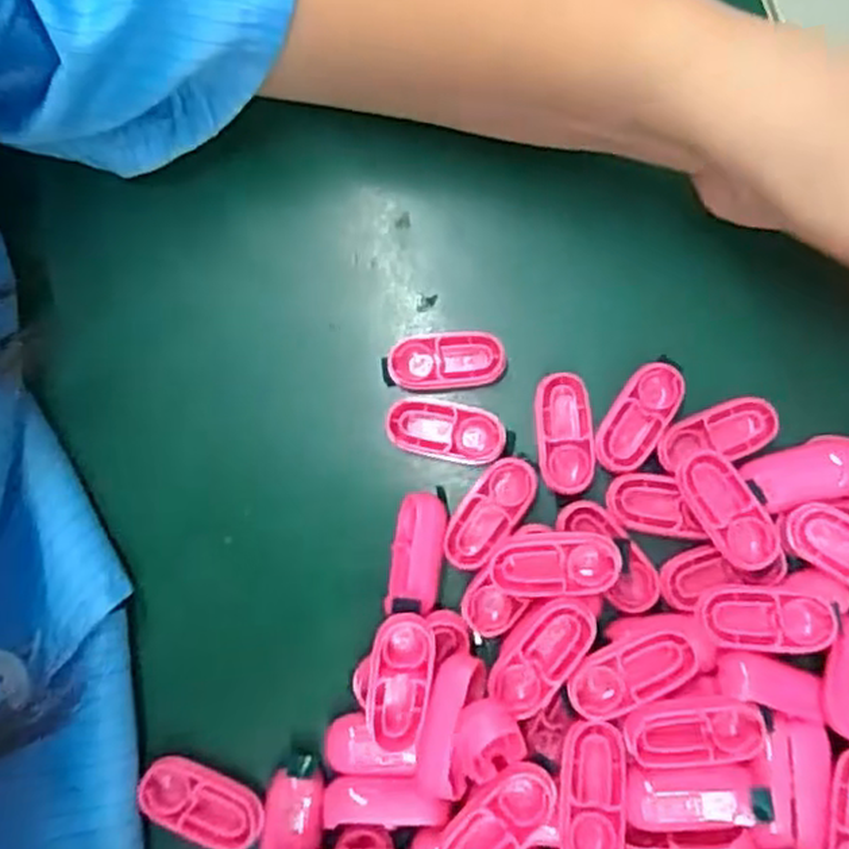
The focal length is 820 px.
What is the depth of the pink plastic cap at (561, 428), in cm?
23.8
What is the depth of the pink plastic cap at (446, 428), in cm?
23.6
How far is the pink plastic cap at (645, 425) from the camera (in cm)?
23.6
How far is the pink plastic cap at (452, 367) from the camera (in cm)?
24.2
